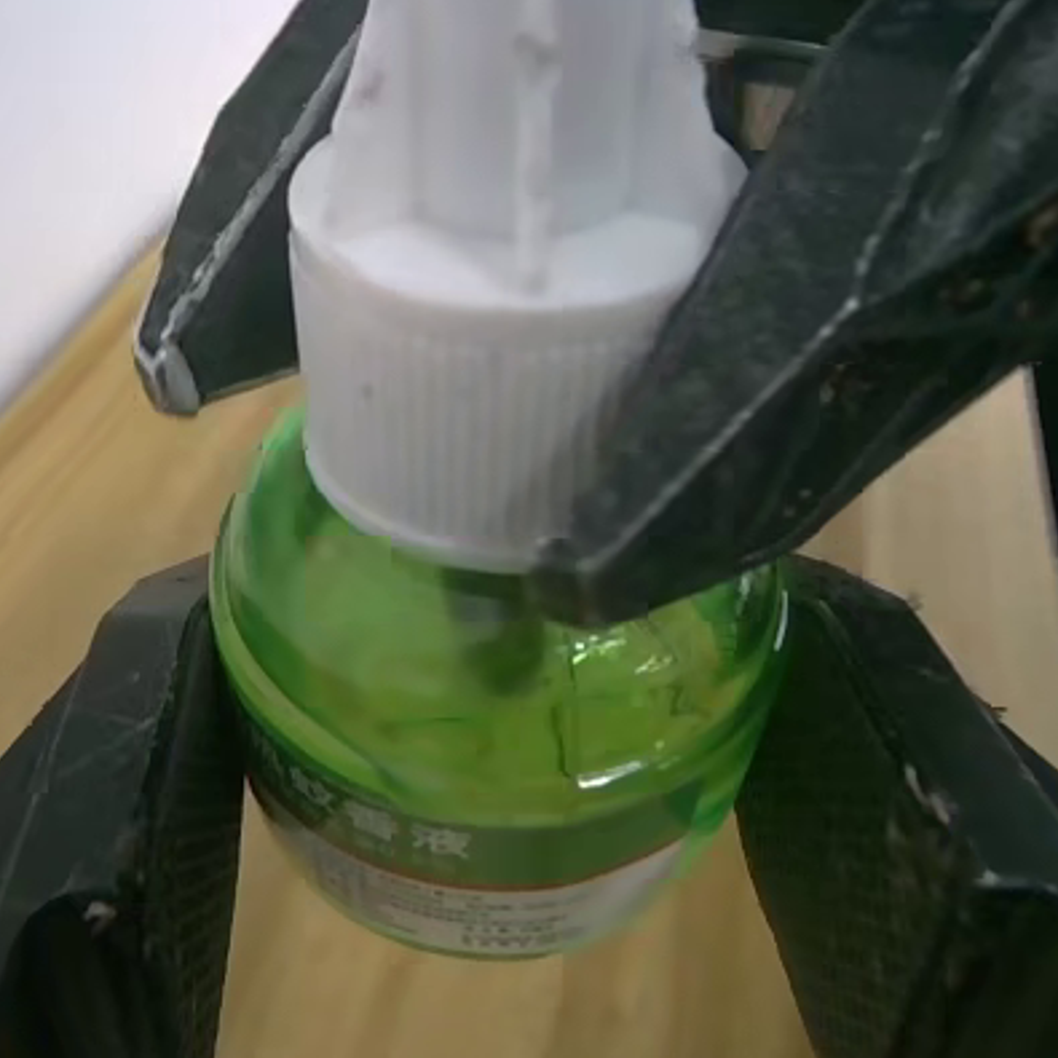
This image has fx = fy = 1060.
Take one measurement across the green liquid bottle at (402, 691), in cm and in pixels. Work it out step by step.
True span ≈ 3.8 cm
Endpoints: (216, 633), (735, 796)
Span in the image = √((735 - 216)² + (796 - 633)²) = 544 px
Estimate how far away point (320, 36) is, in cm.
7.5
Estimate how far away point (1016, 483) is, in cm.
33.5
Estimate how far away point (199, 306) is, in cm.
7.2
